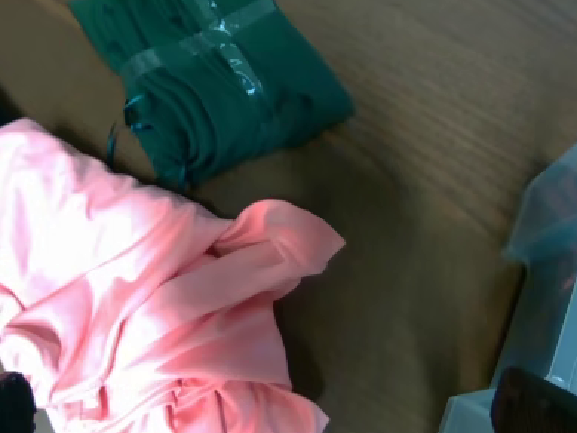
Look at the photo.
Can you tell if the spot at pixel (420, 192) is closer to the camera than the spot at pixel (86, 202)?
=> No
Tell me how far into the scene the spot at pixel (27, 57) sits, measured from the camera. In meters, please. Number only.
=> 0.328
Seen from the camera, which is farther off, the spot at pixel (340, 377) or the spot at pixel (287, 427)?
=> spot at pixel (340, 377)
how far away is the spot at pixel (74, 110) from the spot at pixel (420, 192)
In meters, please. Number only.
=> 0.244
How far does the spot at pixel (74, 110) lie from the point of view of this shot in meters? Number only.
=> 0.320
